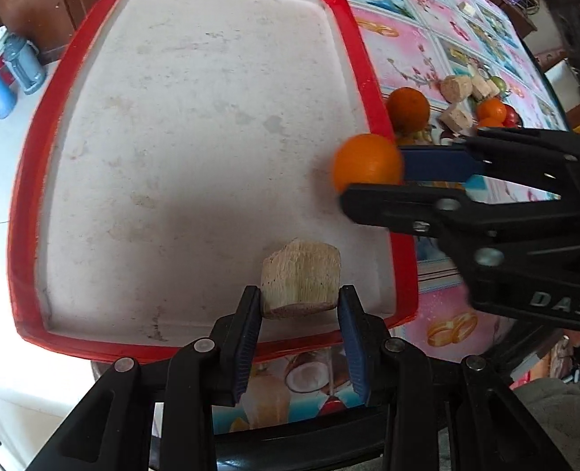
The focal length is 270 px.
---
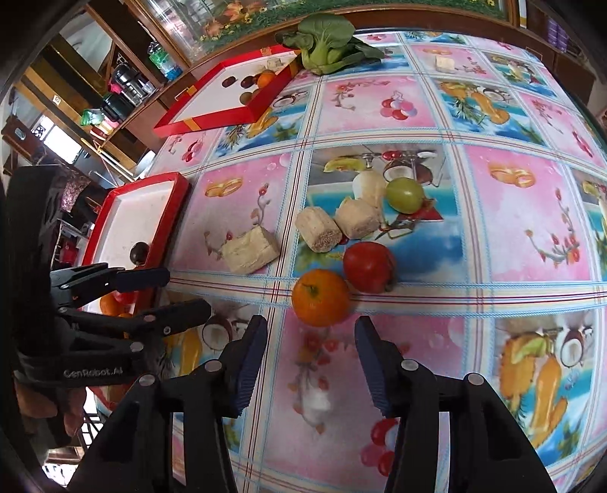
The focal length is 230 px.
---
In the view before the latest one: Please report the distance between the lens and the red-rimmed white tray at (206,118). Measured from the camera, the red-rimmed white tray at (206,118) is 14 cm away.
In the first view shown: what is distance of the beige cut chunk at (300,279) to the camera Seen from the camera, the beige cut chunk at (300,279) lies at a depth of 11 cm.
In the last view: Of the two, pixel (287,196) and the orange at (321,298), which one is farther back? Comparing pixel (287,196) with the orange at (321,298), the object at greater depth is pixel (287,196).
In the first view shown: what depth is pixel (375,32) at The camera is separated from pixel (375,32) by 22 cm.
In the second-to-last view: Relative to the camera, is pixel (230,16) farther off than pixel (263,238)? Yep.
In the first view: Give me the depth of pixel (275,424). Seen from the camera, pixel (275,424) lies at a depth of 13 cm.
